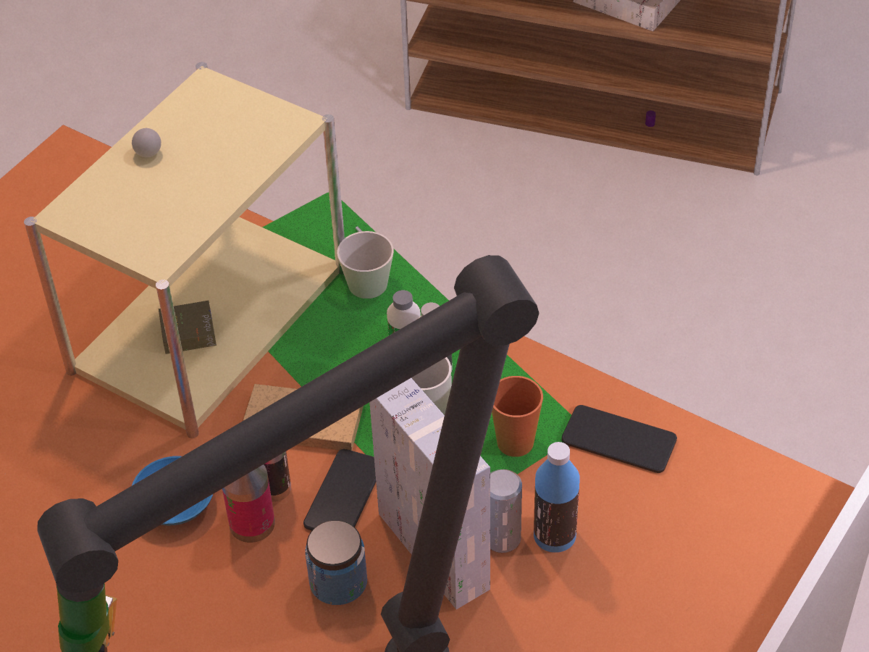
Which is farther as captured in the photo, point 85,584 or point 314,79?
point 314,79

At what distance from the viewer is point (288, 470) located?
2520 mm

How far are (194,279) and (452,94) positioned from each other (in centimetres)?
140.7

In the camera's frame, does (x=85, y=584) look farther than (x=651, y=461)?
No

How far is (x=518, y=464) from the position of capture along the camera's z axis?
8.442 ft

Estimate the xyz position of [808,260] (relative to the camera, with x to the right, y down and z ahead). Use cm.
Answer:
(79.9, -14.0, 371.0)

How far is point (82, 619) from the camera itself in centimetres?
189.2

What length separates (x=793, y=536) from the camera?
2.476 metres

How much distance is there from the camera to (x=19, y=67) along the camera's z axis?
4.204 metres

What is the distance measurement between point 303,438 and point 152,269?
64.5cm

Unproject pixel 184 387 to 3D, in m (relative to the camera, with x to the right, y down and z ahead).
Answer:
(-0.365, 0.089, 2.532)

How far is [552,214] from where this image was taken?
150.50 inches

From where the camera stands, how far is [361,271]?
2.738 m

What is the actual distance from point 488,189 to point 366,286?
1156 mm

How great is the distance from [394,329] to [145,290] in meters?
0.428

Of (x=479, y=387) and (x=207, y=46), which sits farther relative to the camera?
(x=207, y=46)

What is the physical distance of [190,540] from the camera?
2.496 m
